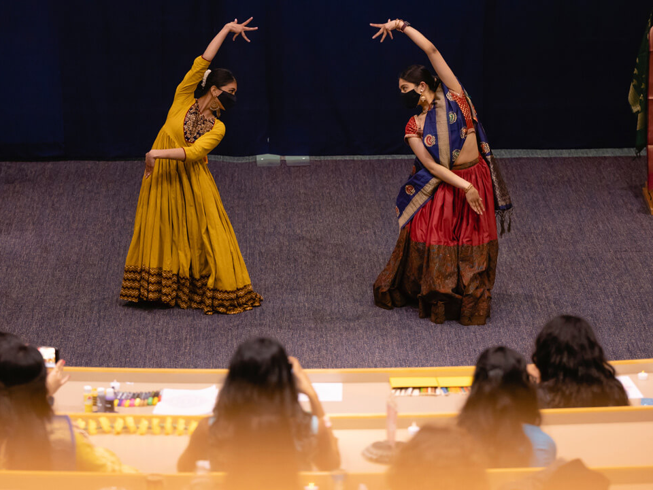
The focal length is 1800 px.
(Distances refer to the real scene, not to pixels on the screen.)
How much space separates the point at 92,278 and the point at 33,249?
2.76 feet

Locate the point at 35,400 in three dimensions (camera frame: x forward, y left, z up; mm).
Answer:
(4376, 709, -378)

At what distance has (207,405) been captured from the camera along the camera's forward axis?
555 centimetres

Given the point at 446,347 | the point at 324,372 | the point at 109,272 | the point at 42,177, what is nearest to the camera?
the point at 324,372

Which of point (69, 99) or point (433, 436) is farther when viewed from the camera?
point (69, 99)

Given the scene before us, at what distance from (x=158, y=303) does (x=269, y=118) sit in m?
4.46

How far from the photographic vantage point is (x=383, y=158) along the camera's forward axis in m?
13.7

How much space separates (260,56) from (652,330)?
5260mm

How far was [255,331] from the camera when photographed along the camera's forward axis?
347 inches

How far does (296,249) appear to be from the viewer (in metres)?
10.7

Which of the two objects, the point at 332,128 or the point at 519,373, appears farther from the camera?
the point at 332,128

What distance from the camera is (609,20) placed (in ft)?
43.1

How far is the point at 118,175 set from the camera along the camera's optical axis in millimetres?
13033

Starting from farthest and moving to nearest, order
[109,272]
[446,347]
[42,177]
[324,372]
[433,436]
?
[42,177]
[109,272]
[446,347]
[324,372]
[433,436]

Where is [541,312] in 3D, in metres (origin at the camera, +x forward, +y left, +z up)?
(9.10, -1.08, -0.34)

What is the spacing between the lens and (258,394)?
13.7 feet

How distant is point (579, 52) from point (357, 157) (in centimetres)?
186

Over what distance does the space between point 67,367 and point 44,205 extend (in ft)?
20.2

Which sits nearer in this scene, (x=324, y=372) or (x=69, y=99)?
(x=324, y=372)

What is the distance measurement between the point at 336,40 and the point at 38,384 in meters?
9.03

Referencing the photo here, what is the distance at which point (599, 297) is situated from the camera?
9397 millimetres

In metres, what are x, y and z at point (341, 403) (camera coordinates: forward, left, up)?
(5.74, -0.05, -0.50)

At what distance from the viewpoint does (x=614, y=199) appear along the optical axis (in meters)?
12.0
